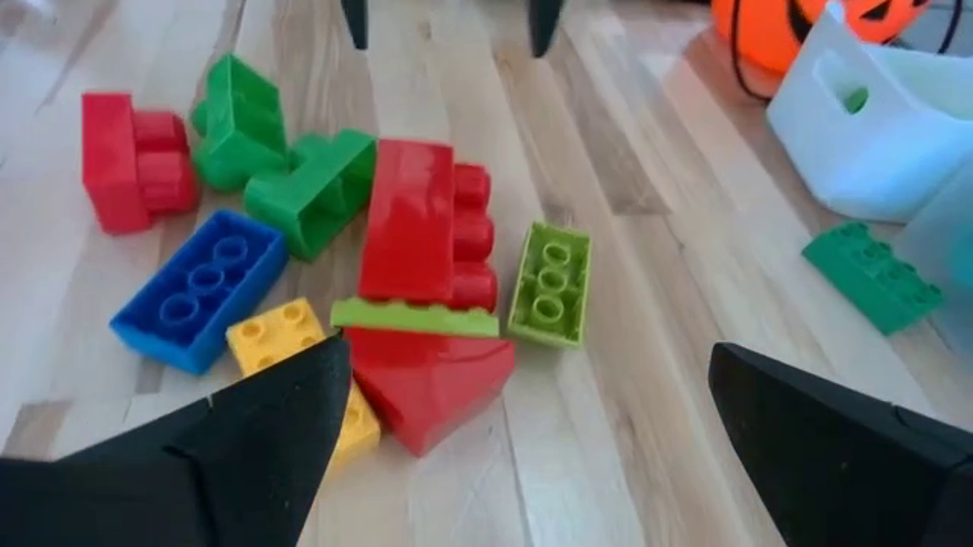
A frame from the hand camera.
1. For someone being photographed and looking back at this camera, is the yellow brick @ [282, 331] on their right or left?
right
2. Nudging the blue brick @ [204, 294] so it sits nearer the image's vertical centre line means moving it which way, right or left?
right
